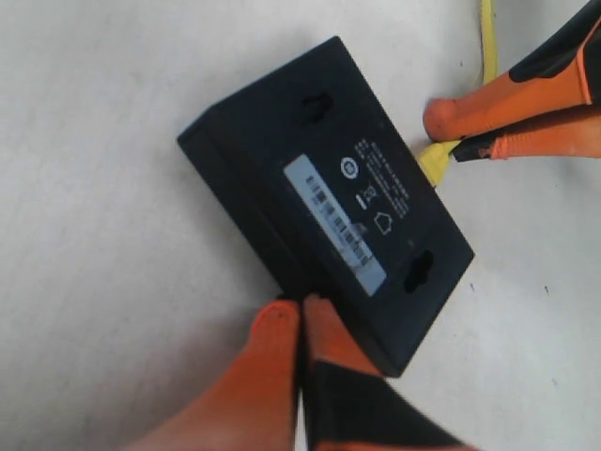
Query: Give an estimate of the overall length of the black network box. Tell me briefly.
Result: About 8.1 centimetres.
